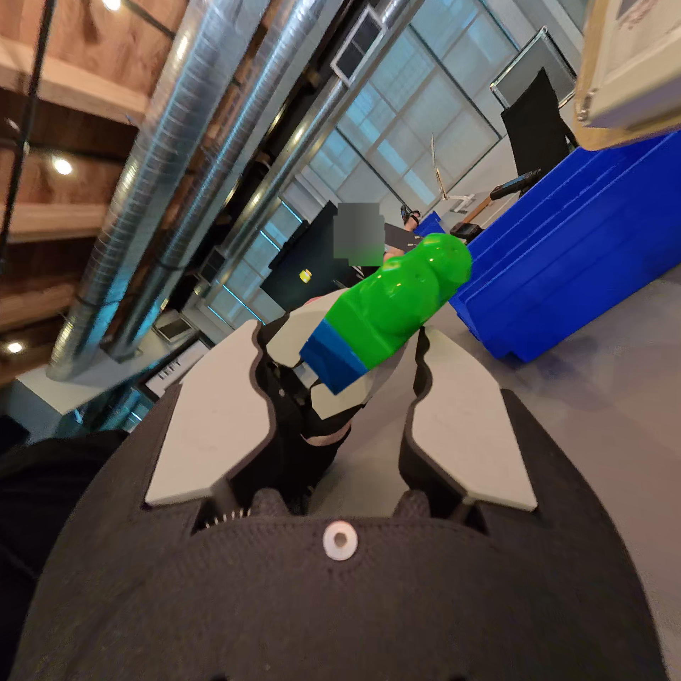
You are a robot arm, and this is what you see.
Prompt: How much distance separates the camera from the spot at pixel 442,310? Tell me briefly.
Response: Roughly 0.637 m from the viewpoint.

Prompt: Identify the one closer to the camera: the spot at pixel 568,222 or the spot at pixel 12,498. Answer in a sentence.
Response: That would be the spot at pixel 568,222.

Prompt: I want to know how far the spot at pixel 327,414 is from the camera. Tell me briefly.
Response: Somewhere near 0.214 m.

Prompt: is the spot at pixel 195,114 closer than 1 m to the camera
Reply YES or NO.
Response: NO

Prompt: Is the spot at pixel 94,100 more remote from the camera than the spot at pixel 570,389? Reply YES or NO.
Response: YES

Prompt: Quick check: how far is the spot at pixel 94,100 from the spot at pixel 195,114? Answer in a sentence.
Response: The distance is about 0.686 m.

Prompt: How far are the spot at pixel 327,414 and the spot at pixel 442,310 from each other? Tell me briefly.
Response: About 0.501 m apart.

